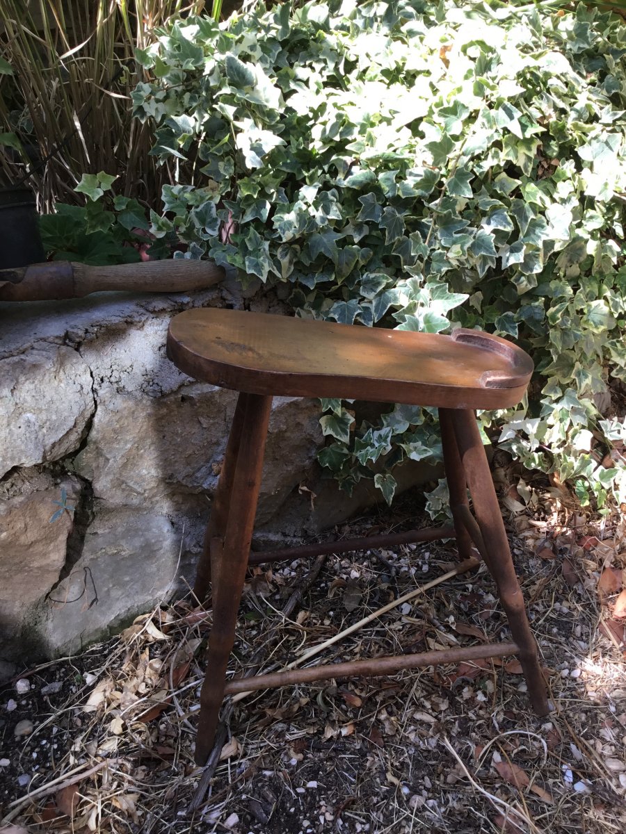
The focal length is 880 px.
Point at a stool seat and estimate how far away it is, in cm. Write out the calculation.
Pixel: (347, 361)
Edge pixels: (170, 343), (530, 376)
Span in pixels = √((530 - 170)² + (376 - 343)²) = 362 px
True span ≈ 35.6 cm
Distance = focal length · true span / span in pixels = 880 · 35.6 / 362 = 86.5 cm
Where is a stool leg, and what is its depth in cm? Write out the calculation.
Pixel: (232, 566)
Edge pixels: (199, 764), (259, 396)
Span in pixels = √((259 - 199)² + (764 - 396)²) = 373 px
True span ≈ 37.7 cm
Distance = focal length · true span / span in pixels = 880 · 37.7 / 373 = 88.9 cm
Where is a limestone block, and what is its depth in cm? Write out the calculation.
Pixel: (189, 447)
Edge pixels: (76, 457), (321, 438)
Span in pixels = √((321 - 76)² + (457 - 438)²) = 246 px
True span ≈ 31.9 cm
Distance = focal length · true span / span in pixels = 880 · 31.9 / 246 = 114.1 cm
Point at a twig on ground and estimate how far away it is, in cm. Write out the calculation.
Pixel: (383, 610)
Edge pixels: (284, 667), (476, 559)
Span in pixels = √((476 - 284)² + (667 - 559)²) = 220 px
True span ≈ 29.9 cm
Distance = focal length · true span / span in pixels = 880 · 29.9 / 220 = 119.6 cm
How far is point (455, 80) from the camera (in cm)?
109.1
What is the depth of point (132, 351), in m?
1.082
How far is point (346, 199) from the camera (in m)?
1.115
